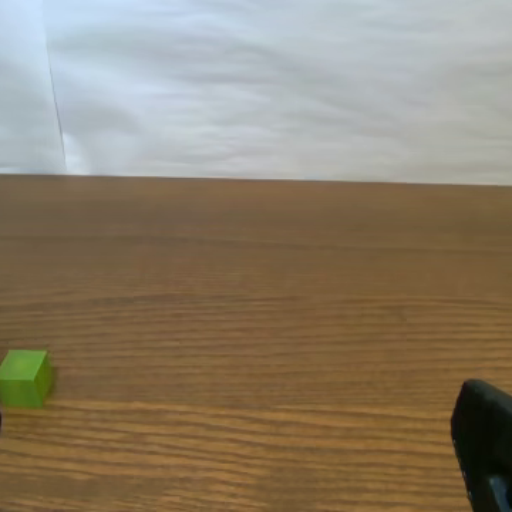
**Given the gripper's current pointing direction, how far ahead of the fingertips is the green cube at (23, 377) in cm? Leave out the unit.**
15.5

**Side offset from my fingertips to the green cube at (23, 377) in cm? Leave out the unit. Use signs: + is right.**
-13.3

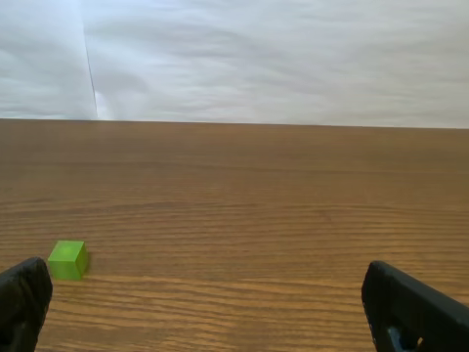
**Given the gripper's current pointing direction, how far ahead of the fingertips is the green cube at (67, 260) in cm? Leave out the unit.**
15.4

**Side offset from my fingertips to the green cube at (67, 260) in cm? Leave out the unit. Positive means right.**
-13.3

